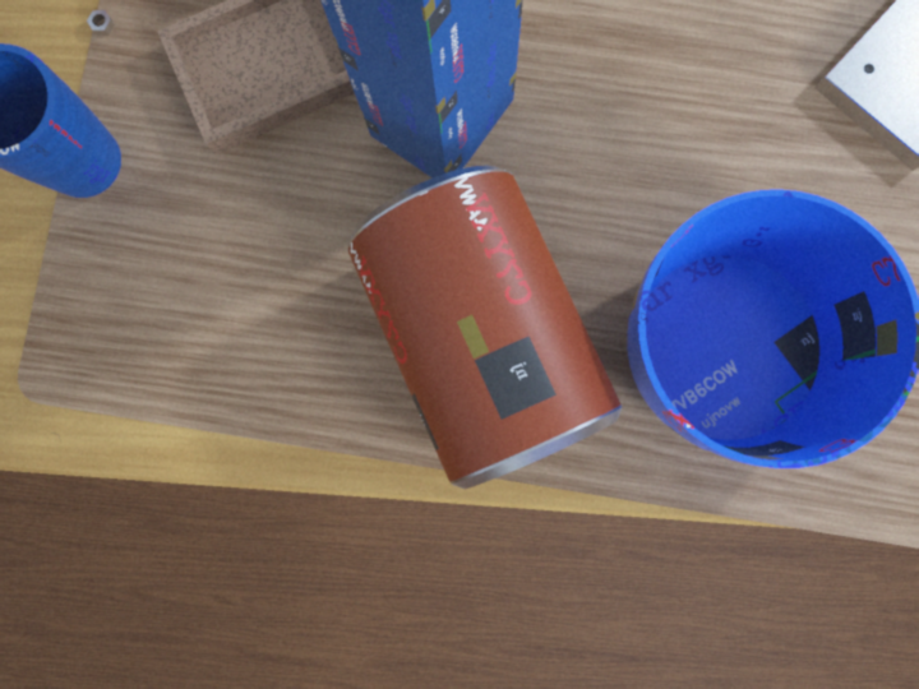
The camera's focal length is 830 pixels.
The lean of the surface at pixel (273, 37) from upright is 90°.
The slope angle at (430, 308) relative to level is 26°.
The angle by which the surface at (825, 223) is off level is 87°.
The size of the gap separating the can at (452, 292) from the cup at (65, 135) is 118 mm.
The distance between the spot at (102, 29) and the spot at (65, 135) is 88 mm.
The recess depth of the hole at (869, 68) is 4 mm.
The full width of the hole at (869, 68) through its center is 5 mm.
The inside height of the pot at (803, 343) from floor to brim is 66 mm.
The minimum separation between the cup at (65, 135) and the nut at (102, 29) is 43 mm.
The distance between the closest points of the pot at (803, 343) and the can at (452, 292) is 10 mm.
